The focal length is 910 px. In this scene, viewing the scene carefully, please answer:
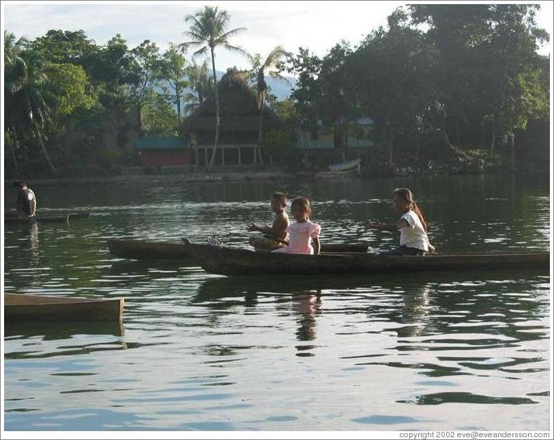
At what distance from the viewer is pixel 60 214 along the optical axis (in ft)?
72.6

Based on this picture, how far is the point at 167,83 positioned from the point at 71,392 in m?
60.1

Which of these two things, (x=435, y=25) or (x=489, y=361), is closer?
(x=489, y=361)

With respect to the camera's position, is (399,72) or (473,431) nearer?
(473,431)

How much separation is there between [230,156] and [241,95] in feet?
12.5

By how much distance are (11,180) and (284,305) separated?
3890cm

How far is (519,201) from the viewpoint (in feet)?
86.7

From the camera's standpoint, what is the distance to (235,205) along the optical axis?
2872 centimetres

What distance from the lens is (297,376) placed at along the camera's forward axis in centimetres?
683

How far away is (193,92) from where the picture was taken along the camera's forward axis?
6103 centimetres

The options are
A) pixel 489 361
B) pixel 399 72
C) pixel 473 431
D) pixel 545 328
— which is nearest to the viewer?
pixel 473 431

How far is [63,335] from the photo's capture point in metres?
8.47

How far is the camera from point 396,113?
45.8 meters

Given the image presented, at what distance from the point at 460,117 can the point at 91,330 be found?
4265 cm

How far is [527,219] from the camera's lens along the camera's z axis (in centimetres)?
2033

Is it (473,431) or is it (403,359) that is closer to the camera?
(473,431)

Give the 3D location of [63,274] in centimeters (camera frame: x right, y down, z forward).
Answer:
(-306, 78, 1312)

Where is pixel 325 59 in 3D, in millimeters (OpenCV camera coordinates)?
(2478, -8243, 47062)

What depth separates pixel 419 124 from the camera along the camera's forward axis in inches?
1825

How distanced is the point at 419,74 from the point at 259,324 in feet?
125

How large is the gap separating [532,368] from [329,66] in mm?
40798

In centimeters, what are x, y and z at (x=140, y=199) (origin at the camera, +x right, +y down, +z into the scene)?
(-501, -76, 3347)

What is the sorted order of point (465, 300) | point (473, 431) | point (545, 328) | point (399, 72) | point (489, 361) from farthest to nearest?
point (399, 72) → point (465, 300) → point (545, 328) → point (489, 361) → point (473, 431)
